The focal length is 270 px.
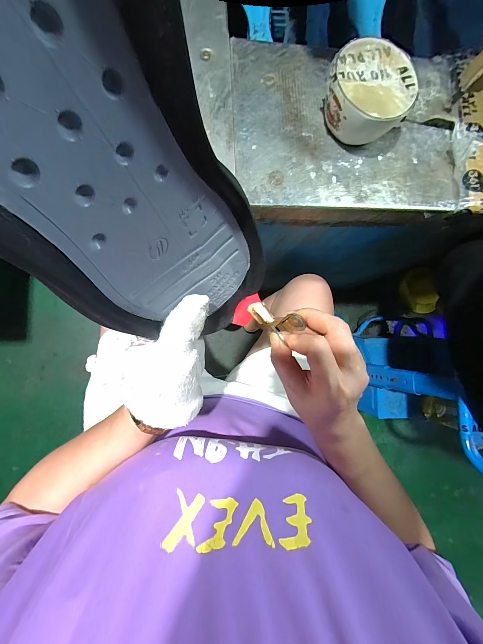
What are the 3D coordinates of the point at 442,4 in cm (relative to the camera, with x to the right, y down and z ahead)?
(38.9, -61.3, 52.4)

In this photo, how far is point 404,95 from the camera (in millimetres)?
333

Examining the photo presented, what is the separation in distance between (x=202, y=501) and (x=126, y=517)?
2.09 inches

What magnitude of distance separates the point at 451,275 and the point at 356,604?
541 mm

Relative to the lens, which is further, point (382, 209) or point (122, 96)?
point (382, 209)

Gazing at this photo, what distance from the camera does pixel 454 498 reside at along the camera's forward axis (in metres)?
1.096

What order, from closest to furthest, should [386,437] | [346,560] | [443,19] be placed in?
1. [346,560]
2. [443,19]
3. [386,437]

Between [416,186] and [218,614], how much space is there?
0.505m

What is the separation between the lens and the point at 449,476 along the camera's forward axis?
110.8 centimetres

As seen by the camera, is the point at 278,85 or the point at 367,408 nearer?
the point at 278,85

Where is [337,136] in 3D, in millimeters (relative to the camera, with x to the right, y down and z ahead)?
(131, -255, 371)

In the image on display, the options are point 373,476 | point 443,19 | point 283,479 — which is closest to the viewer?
point 283,479

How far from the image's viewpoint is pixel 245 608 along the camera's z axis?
6.24 inches

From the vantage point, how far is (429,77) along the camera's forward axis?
41.9cm

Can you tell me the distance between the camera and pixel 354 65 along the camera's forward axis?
0.326 meters

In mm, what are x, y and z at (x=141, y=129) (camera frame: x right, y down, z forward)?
(-40, -77, 108)

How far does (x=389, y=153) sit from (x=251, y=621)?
516 mm

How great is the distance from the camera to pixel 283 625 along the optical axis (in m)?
0.156

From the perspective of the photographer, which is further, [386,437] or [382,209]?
[386,437]

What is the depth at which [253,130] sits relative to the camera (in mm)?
366

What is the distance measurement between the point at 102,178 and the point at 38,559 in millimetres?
228

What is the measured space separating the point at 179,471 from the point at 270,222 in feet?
1.200

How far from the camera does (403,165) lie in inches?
15.33
